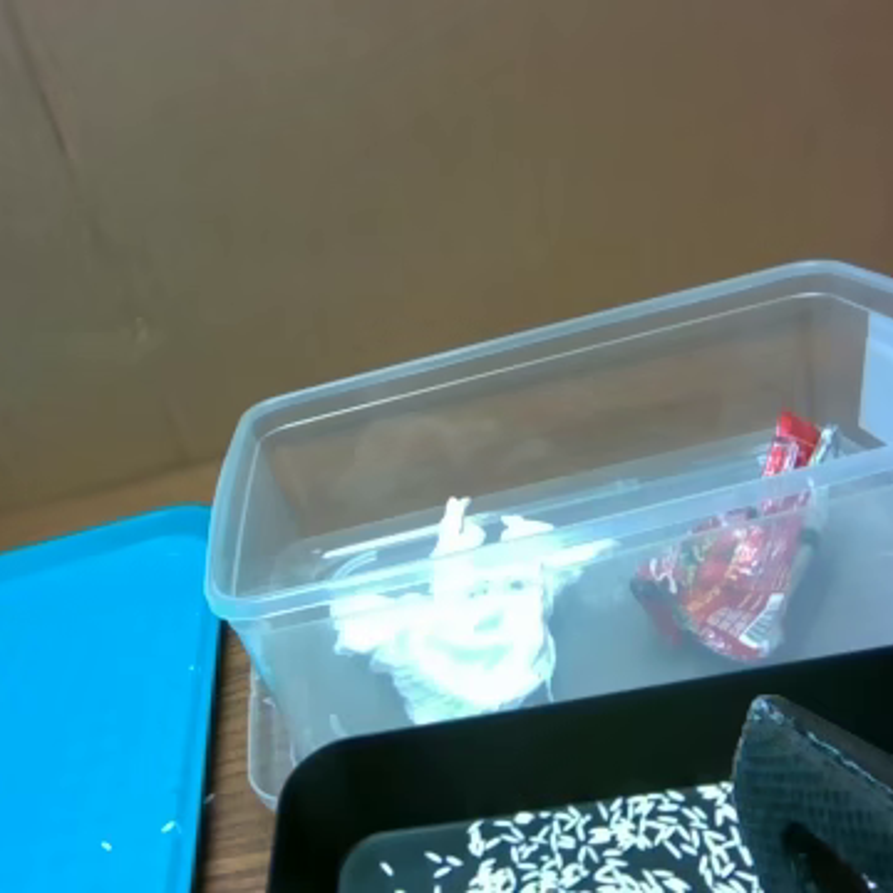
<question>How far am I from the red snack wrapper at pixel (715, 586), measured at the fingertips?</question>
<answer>23.5 centimeters</answer>
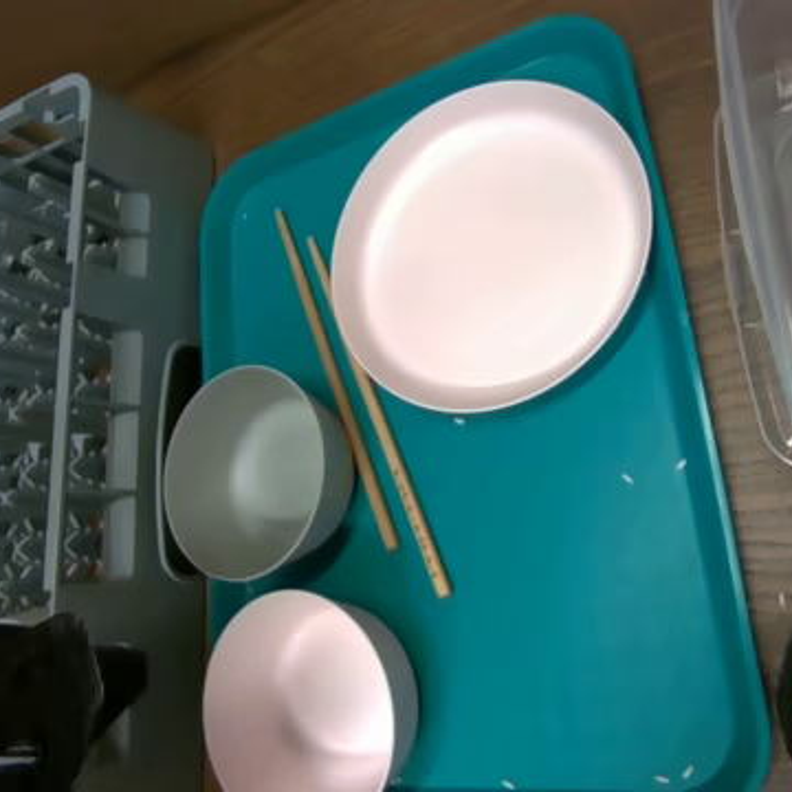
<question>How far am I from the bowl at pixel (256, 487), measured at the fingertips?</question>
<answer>37.3 centimeters</answer>
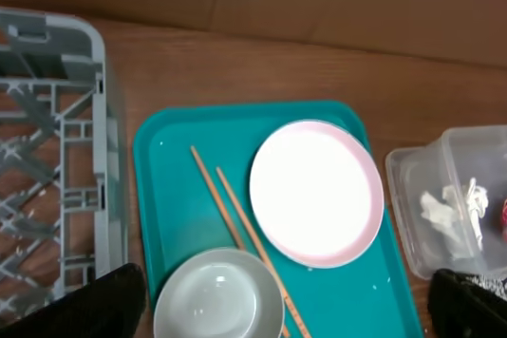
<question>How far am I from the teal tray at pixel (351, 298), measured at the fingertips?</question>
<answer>32.5 centimeters</answer>
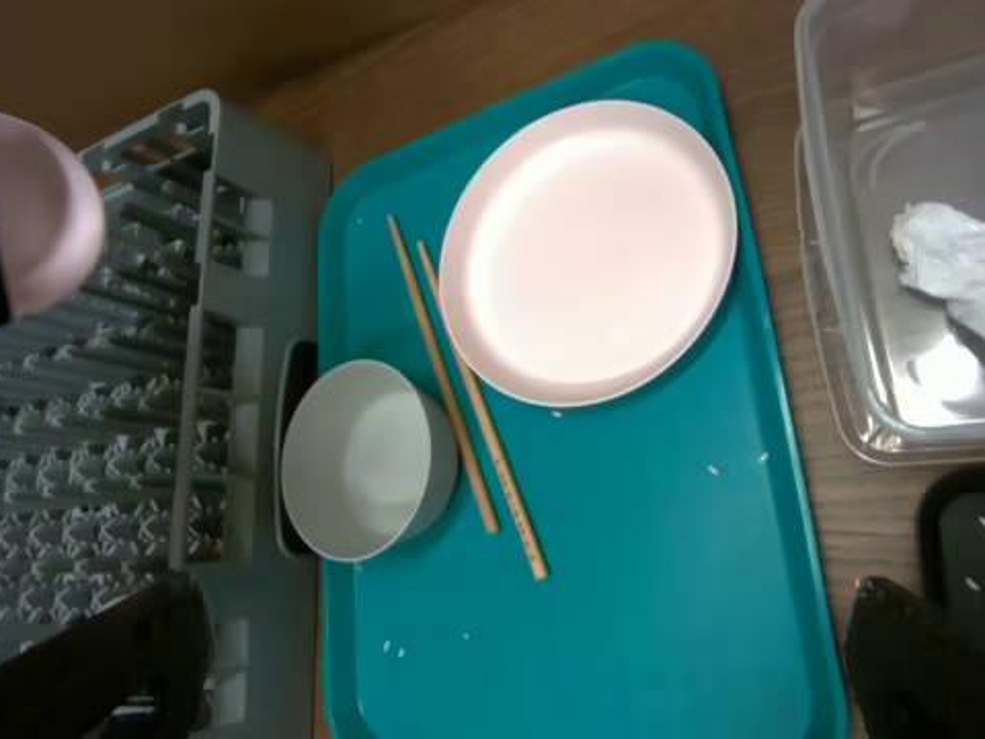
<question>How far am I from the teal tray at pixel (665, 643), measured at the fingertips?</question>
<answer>27.6 centimeters</answer>
